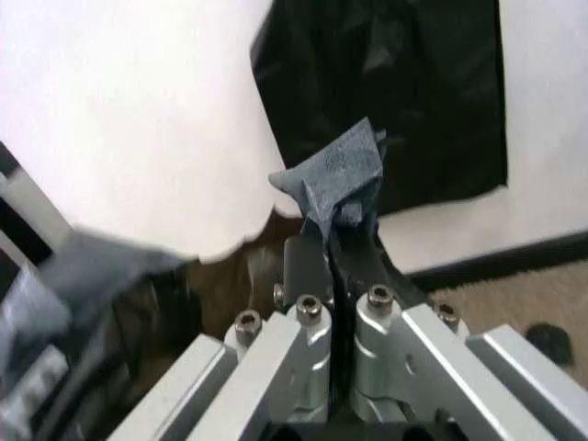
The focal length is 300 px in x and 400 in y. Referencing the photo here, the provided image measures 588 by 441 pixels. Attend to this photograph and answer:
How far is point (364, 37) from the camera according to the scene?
0.38 meters

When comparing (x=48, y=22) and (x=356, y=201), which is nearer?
(x=356, y=201)

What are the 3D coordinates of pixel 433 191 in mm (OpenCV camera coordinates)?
(214, -34, 443)

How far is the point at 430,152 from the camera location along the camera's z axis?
414 millimetres

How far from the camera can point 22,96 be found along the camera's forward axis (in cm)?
56.9

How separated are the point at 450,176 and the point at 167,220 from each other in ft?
1.83

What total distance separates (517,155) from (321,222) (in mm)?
493

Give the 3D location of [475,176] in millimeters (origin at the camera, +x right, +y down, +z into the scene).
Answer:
(261, -48, 415)

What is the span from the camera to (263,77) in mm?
419

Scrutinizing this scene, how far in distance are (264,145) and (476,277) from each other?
458mm

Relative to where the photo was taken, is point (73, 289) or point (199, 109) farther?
point (199, 109)

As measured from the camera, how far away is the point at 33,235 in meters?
0.99

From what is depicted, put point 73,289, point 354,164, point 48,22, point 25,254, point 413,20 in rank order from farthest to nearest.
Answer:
point 25,254
point 48,22
point 413,20
point 73,289
point 354,164

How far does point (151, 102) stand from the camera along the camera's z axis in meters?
0.53

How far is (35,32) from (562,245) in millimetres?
960

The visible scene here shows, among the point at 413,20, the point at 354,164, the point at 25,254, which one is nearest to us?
the point at 354,164

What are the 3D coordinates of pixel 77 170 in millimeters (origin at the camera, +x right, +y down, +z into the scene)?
(-456, -83, 636)

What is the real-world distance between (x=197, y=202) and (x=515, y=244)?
61.6 centimetres

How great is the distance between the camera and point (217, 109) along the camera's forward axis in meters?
0.52

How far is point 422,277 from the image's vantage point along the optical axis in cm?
61.1

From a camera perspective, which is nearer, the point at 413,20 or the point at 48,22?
the point at 413,20

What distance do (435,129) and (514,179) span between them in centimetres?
19.7

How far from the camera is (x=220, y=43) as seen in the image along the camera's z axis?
1.515 feet
